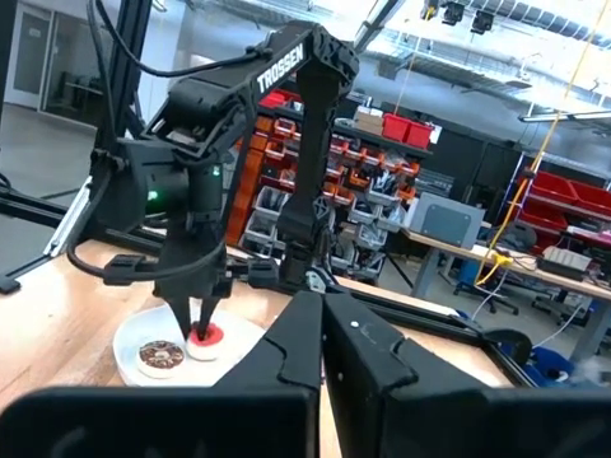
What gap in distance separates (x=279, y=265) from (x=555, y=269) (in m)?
2.31

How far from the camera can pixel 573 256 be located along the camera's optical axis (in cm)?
248.7

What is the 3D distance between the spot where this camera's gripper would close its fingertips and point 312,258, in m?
0.61

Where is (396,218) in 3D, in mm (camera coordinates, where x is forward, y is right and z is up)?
(2233, 480, 58)

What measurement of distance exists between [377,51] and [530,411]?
16.152 feet

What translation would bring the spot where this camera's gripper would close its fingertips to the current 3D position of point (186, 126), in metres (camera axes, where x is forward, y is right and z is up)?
(0.260, -0.112, 0.113)

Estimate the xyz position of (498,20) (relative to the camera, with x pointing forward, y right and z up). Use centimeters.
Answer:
(400.3, 181.6, 197.0)

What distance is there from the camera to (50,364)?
367 millimetres

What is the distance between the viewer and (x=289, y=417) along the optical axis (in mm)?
34

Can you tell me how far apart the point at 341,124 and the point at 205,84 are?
71.91 inches

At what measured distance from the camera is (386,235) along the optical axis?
7.240 ft

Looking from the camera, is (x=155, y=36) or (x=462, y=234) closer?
(x=462, y=234)

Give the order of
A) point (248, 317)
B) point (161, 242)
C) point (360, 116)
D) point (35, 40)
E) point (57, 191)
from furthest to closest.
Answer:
point (35, 40)
point (57, 191)
point (360, 116)
point (161, 242)
point (248, 317)

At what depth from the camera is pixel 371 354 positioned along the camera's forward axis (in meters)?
0.07

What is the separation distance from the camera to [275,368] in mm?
62

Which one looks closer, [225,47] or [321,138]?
[321,138]

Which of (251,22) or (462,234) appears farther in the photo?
(251,22)

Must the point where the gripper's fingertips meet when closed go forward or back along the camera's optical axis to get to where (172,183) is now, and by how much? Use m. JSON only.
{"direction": "forward", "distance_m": 0.243}

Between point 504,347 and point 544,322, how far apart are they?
11.520ft

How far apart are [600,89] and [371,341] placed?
17.661 ft

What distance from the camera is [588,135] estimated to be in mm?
4634

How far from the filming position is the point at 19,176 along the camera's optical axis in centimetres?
287.2

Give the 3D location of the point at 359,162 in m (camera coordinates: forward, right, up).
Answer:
(2.164, 0.276, 0.347)

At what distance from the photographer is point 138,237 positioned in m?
0.71

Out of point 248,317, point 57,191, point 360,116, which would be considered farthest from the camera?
point 57,191

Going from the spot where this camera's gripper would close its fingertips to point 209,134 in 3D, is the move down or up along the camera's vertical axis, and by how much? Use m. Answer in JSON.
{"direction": "up", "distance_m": 0.104}

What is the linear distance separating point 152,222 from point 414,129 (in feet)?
6.65
